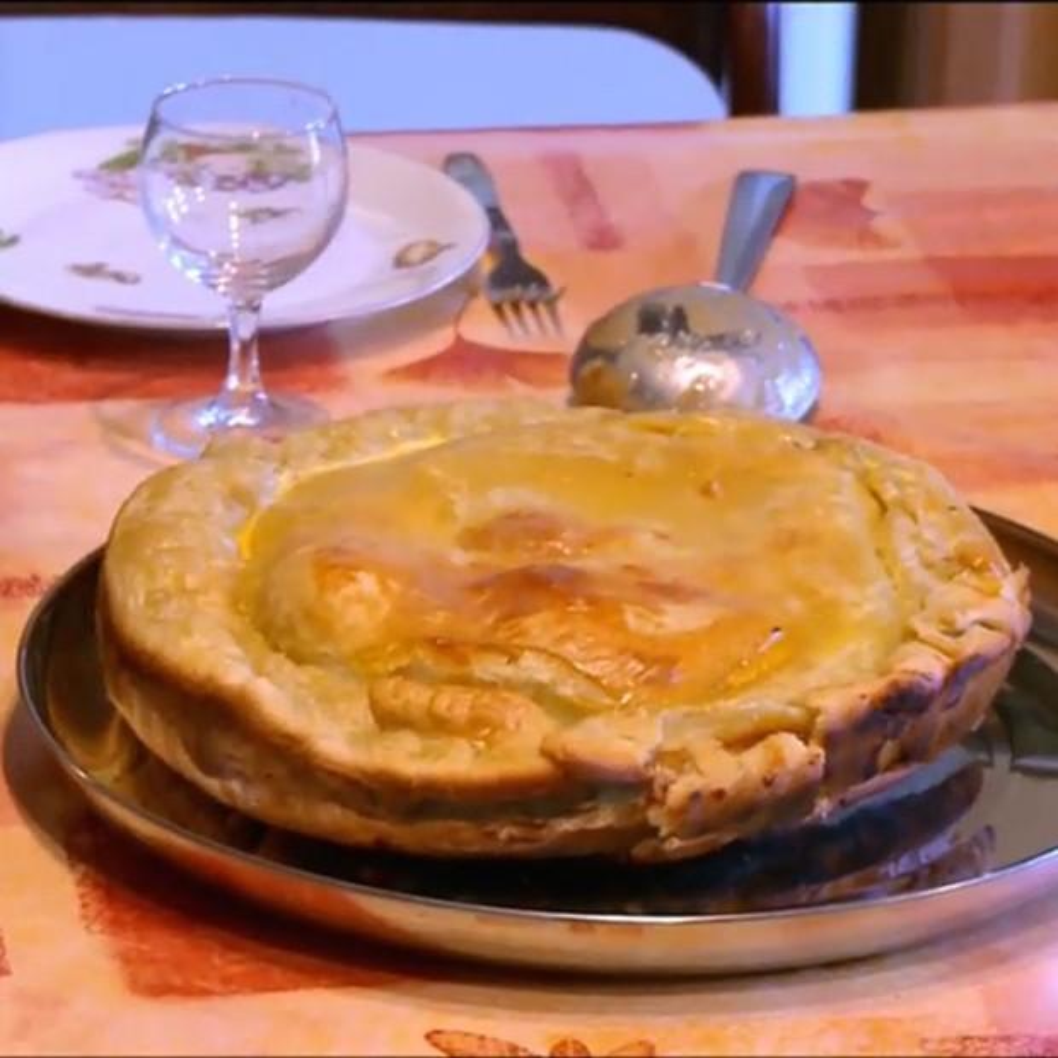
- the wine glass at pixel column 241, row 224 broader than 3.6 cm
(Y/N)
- Y
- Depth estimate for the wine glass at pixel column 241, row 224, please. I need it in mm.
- 1246 mm
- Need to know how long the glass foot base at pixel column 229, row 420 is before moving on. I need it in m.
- 0.064 m
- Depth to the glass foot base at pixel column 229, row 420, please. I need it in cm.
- 125.5 cm
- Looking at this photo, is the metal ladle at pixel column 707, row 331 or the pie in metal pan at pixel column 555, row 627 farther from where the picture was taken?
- the metal ladle
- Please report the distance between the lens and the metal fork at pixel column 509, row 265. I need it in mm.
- 1406 mm
